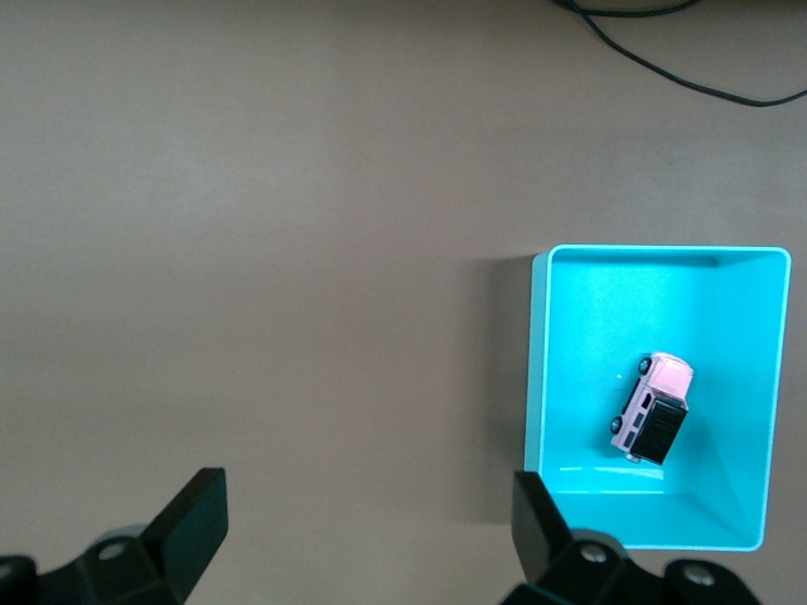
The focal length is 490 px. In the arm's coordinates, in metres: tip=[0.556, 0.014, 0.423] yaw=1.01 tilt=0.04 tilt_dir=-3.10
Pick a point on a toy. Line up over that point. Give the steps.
Toy: pixel (652, 411)
Going straight down, the gripper lands at: (401, 329)
Offset right in the image ≈ 0.265 m
Offset up in the image ≈ -0.087 m
Image right, in the arm's axes = (cos(yaw), sin(yaw)) = (cos(1.01), sin(1.01)) = (0.532, 0.847)
Image up, in the arm's axes = (-sin(yaw), cos(yaw)) = (-0.847, 0.532)
Move = offset right * image right + offset up * image up = 0.265 * (0.532, 0.847) + (-0.087) * (-0.847, 0.532) = (0.215, 0.178) m
Goal = tip + move = (0.556, 0.014) + (0.215, 0.178) = (0.771, 0.192) m
Length of the move = sqrt(0.215^2 + 0.178^2) = 0.279 m
Lined up already (within 0.02 m)? 0.279 >= 0.02, so no
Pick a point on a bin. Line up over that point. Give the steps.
Bin: pixel (539, 378)
Going straight down, the gripper lands at: (401, 329)
Offset right in the image ≈ 0.134 m
Offset up in the image ≈ -0.040 m
Image right, in the arm's axes = (cos(yaw), sin(yaw)) = (cos(1.01), sin(1.01)) = (0.532, 0.847)
Image up, in the arm's axes = (-sin(yaw), cos(yaw)) = (-0.847, 0.532)
Move = offset right * image right + offset up * image up = 0.134 * (0.532, 0.847) + (-0.040) * (-0.847, 0.532) = (0.105, 0.092) m
Goal = tip + move = (0.556, 0.014) + (0.105, 0.092) = (0.661, 0.106) m
Length of the move = sqrt(0.105^2 + 0.092^2) = 0.140 m
Lined up already (within 0.02 m)? 0.140 >= 0.02, so no
